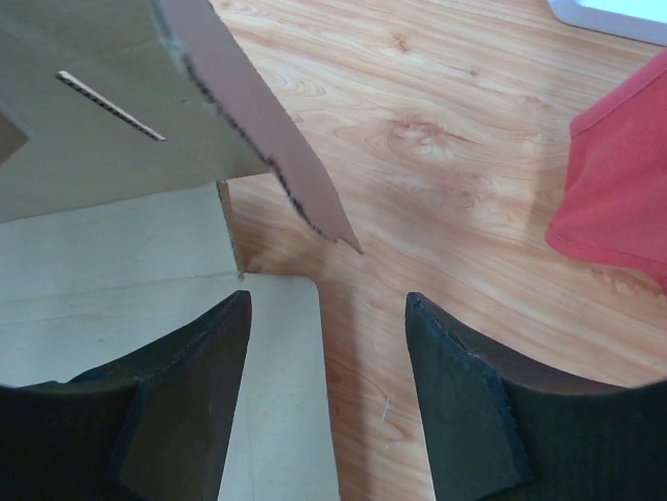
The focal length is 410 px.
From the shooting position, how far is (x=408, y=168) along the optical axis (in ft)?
0.92

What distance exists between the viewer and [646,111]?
0.499 ft

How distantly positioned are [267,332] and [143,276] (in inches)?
3.99

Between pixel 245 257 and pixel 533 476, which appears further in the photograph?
pixel 245 257

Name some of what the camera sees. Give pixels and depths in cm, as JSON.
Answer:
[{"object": "flat panel", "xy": [125, 282], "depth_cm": 29.3}]

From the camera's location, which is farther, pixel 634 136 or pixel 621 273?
pixel 621 273

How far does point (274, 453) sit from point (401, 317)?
4.71 inches

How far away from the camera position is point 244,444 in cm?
26.2

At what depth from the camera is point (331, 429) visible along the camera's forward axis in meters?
0.26

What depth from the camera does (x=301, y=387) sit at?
0.865ft

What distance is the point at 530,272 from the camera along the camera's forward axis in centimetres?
25.5

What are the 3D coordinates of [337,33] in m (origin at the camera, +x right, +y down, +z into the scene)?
(0.005, -0.163, 0.308)

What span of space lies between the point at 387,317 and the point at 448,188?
96mm

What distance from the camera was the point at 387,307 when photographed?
266 mm

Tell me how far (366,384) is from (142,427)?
211mm

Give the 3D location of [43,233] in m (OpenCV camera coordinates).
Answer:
(-0.223, -0.011, 0.311)

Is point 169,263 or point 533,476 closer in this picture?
point 533,476

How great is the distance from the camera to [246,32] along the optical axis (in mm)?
321
